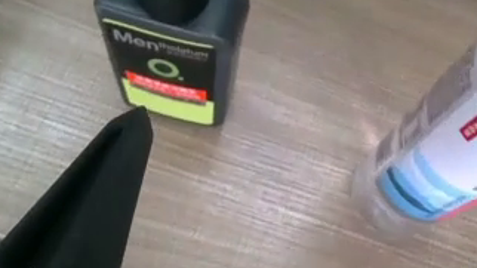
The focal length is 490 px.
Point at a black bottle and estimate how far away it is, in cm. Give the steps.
Pixel: (172, 8)
Opposite edges: (99, 16), (248, 4)
Apparent size = √((248 - 99)² + (16 - 4)²) = 149 px
Real size ≈ 6.8 cm
Depth = focal length · real size / apparent size = 490 · 6.8 / 149 = 22.4 cm
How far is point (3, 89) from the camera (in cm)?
28.9
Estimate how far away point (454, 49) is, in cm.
37.2
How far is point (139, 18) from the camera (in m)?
0.21
